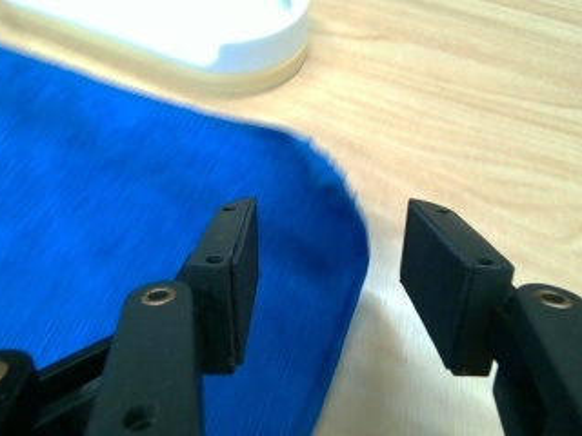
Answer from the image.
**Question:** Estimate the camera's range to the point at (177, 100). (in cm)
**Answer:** 16.9 centimetres.

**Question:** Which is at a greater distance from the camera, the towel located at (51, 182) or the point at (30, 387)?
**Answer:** The towel located at (51, 182).

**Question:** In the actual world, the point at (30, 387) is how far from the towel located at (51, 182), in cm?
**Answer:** 11.0 centimetres.

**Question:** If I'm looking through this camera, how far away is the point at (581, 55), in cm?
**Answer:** 18.5 centimetres.

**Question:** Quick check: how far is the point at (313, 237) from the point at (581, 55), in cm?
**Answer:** 16.4 centimetres.

